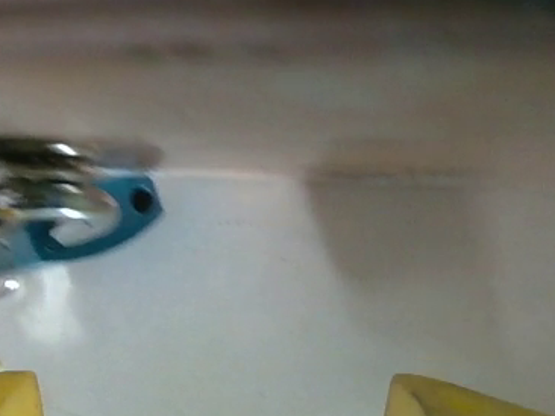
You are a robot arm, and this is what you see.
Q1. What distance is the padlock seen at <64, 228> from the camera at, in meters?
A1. 0.112 m, roughly.

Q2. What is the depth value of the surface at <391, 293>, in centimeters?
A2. Looks like 10.8 cm.

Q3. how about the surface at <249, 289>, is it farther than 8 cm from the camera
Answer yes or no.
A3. yes

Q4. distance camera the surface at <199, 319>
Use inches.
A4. It's about 4.5 in away.

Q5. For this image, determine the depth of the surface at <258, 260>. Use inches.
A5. 4.4 in, roughly.

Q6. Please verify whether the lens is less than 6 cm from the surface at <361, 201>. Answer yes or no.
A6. no

